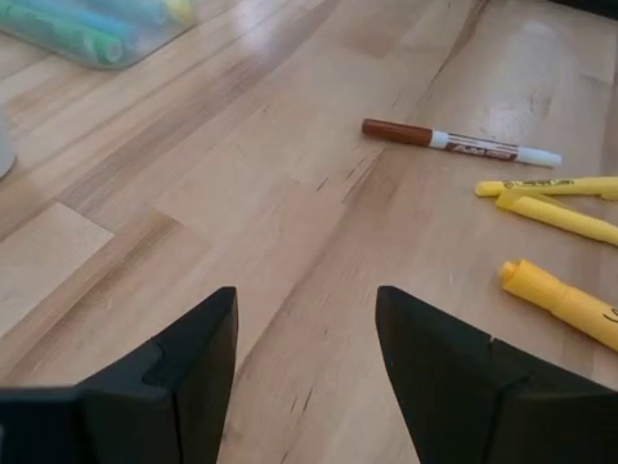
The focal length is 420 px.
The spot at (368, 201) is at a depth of 25.4 cm.
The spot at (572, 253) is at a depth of 25.4 cm.
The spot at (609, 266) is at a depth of 25.2 cm.
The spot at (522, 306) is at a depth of 22.3 cm.
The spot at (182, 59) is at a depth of 32.5 cm.
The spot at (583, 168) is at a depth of 31.1 cm.
